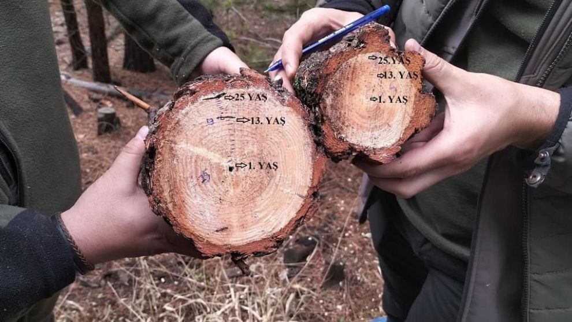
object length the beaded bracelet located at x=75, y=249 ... 57 millimeters
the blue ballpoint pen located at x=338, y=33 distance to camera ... 633 millimeters
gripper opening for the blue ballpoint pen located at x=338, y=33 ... 7 millimeters
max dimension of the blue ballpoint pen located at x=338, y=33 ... 150 millimeters
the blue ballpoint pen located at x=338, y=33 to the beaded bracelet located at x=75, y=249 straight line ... 338 millimeters
